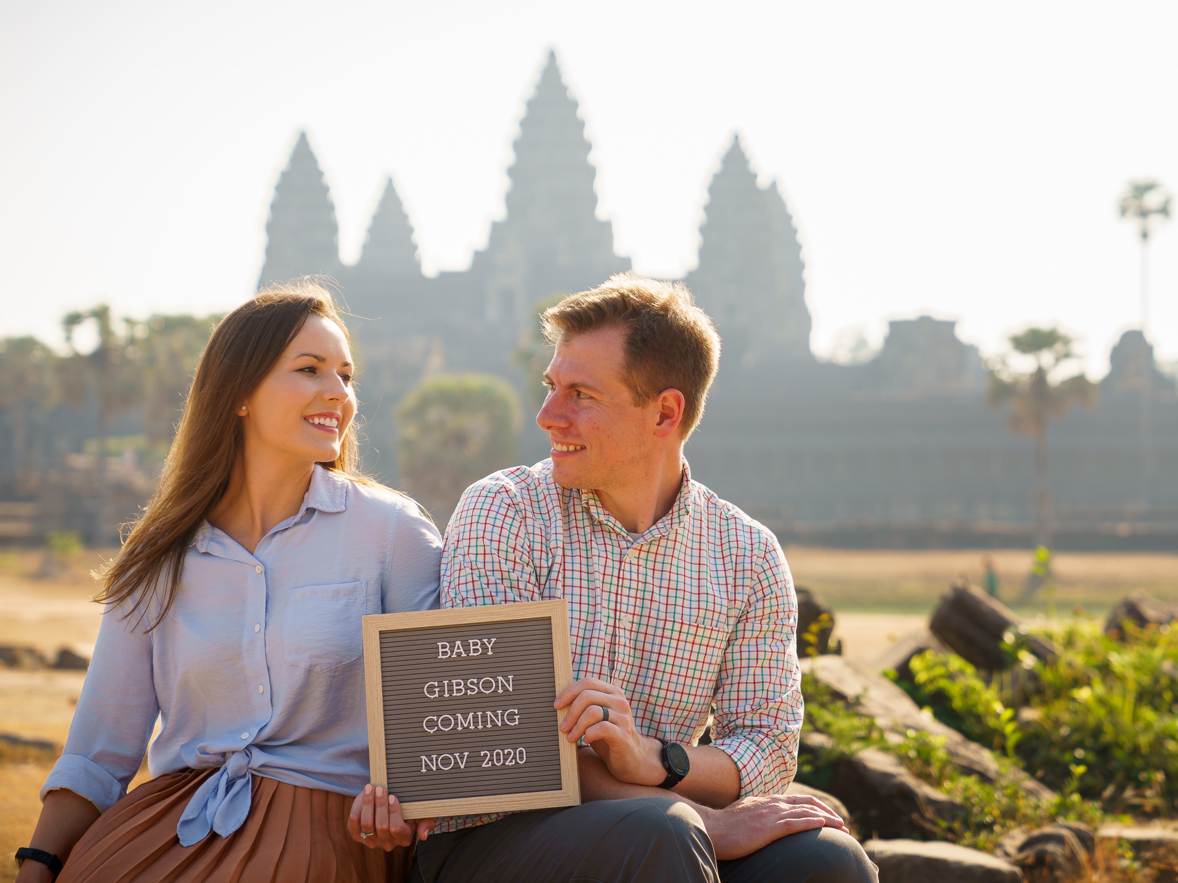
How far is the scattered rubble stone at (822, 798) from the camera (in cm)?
331.4
